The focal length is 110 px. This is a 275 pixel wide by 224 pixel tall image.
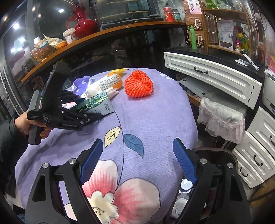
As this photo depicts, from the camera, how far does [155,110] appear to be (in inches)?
9.11

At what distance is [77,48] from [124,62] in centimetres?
128.0

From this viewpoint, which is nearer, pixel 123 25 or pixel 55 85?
pixel 55 85

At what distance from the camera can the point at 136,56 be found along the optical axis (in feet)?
4.894

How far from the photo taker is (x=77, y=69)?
1379 millimetres

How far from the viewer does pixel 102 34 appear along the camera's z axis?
21.71 inches

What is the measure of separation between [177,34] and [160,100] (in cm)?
118.7

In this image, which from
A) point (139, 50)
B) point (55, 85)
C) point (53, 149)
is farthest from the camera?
point (139, 50)

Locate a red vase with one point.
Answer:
(82, 22)

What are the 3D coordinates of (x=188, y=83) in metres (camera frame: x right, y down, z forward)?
(0.438, -0.240, 0.817)

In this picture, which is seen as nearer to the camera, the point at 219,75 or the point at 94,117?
the point at 94,117

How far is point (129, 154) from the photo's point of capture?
6.39 inches

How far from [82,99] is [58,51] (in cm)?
56.9

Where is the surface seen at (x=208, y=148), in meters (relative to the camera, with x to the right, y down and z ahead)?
(0.234, 0.124, 0.279)

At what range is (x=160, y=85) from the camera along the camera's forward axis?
31.1 centimetres

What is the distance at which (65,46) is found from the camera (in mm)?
475

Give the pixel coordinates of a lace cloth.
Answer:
(221,117)

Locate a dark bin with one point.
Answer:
(232, 160)

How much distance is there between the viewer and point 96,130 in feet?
0.732

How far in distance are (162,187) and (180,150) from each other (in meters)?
0.064
